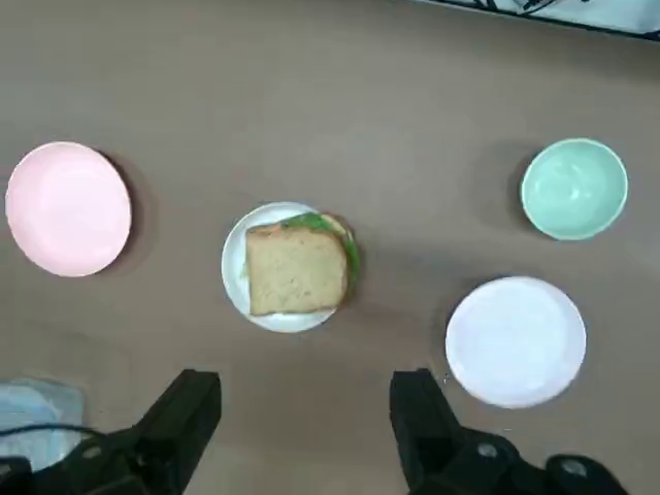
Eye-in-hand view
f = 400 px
The width of the sandwich is fifteen centimetres.
The width of the small white plate located at (517, 334) is eighteen centimetres.
Depth comparison of the pink plate located at (67, 203) and the pale-green bowl: the farther is the pink plate.
The distance from the camera to the sandwich is fifty centimetres.
The small white plate located at (517, 334) sits fifty-five centimetres from the camera.
